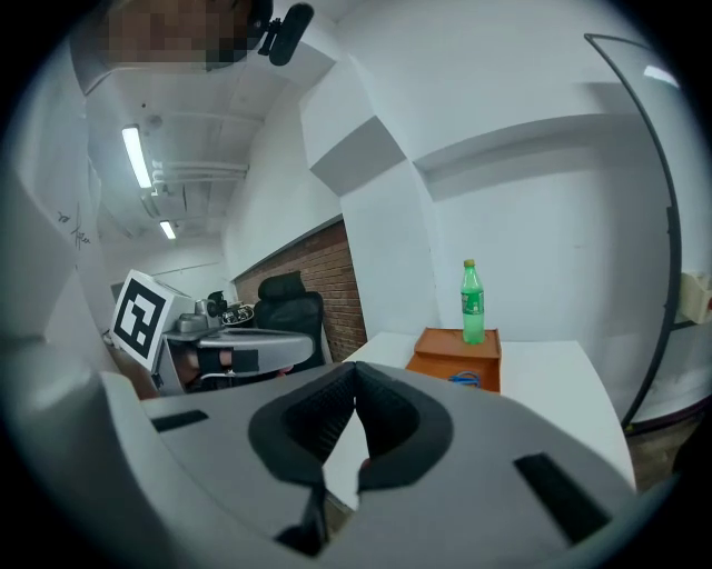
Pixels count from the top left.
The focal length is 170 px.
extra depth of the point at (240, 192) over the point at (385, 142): 161 centimetres
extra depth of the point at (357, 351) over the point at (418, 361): 19 centimetres
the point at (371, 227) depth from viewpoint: 73 centimetres
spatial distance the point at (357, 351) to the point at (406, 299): 30 centimetres
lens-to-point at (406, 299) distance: 69 centimetres
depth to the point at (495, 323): 61 centimetres
